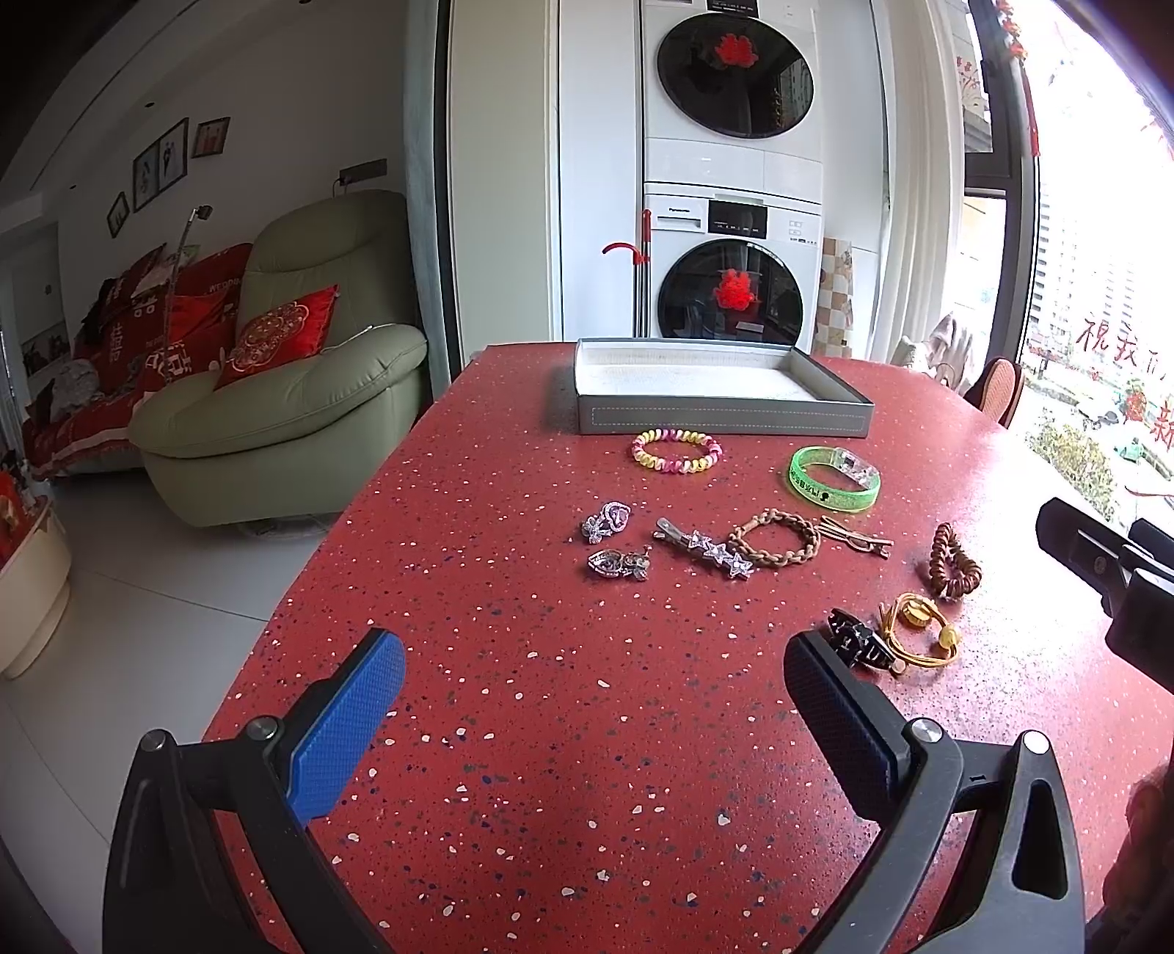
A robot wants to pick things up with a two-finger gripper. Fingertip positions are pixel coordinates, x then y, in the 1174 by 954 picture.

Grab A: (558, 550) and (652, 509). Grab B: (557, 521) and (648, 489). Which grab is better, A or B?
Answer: A

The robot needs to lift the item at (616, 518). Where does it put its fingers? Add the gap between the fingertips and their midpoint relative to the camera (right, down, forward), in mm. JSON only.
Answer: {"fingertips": [[574, 539], [639, 518]], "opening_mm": 45, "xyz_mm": [10, 16, 277]}

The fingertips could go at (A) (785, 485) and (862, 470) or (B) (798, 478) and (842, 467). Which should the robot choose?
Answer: A

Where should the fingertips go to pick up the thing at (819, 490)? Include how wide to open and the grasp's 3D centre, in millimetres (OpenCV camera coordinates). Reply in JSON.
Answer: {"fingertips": [[781, 466], [885, 500]], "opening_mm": 90, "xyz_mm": [188, -15, 318]}

